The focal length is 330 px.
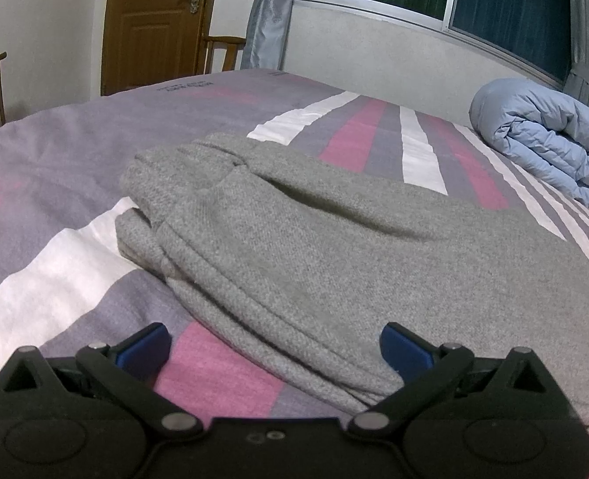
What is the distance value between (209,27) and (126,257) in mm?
1780

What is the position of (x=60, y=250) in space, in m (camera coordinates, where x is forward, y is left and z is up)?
(0.155, 0.136, -0.004)

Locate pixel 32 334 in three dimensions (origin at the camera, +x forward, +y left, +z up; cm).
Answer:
(10.7, 11.7, -4.1)

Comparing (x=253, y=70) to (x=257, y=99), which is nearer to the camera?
(x=257, y=99)

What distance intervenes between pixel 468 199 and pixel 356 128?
24.5 centimetres

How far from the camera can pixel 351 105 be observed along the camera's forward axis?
2.483ft

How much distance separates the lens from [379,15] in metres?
1.331

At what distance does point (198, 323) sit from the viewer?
139 mm

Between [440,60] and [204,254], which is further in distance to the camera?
[440,60]

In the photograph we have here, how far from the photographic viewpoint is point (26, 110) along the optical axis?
1.306 m

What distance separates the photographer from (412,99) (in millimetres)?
1472

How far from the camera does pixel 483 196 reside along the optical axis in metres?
0.372

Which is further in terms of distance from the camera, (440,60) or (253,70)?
(440,60)

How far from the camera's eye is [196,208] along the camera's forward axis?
15.0cm

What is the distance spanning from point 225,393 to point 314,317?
0.048m

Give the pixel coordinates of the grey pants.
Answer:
(328, 251)

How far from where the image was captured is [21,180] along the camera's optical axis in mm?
208

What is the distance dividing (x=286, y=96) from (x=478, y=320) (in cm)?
64.7

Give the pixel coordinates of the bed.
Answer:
(21, 260)
